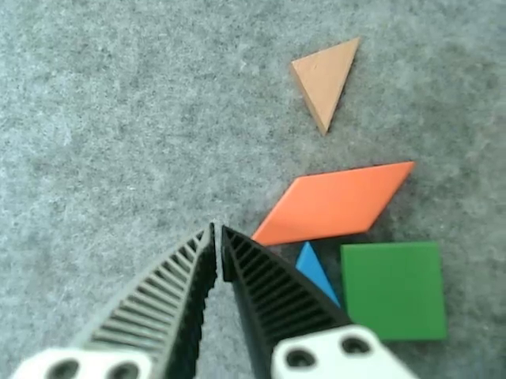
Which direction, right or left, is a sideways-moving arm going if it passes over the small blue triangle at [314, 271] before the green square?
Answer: right
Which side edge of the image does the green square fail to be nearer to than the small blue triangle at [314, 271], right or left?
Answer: left
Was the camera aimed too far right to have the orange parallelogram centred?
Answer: no
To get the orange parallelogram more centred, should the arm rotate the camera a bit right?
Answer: yes
